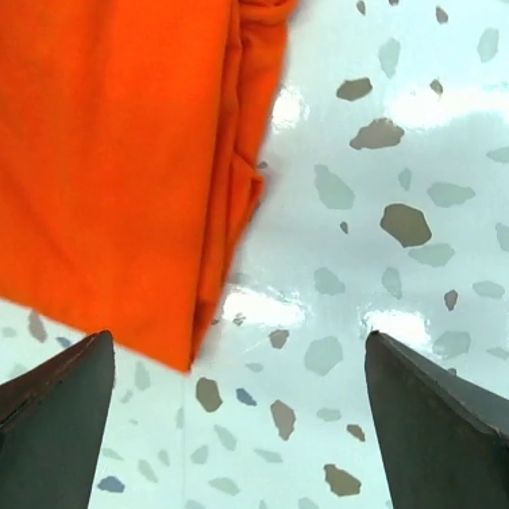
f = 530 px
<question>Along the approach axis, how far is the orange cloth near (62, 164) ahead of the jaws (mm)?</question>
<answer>~111 mm.</answer>
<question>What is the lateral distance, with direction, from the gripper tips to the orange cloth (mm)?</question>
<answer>Left by 80 mm.</answer>
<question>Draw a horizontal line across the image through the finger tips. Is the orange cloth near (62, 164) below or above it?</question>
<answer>Above.</answer>
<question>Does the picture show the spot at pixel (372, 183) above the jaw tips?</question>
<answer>Yes.</answer>
